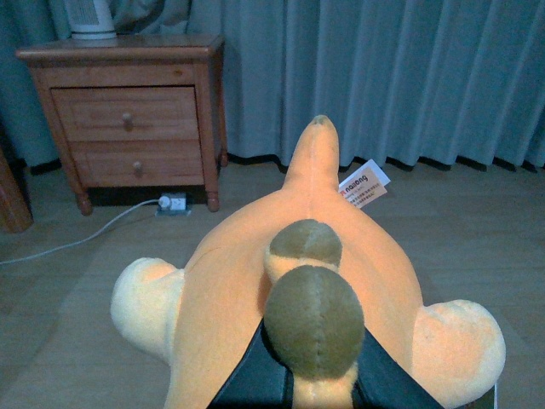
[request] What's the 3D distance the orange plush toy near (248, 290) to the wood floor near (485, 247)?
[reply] 101.7 cm
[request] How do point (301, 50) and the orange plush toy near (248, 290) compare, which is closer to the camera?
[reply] The orange plush toy near (248, 290)
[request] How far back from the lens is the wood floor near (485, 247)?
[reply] 93.7 cm
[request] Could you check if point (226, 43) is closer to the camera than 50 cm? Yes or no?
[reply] No
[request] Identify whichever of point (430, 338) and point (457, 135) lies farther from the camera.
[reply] Point (457, 135)
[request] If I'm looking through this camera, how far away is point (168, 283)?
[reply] 16.1 cm
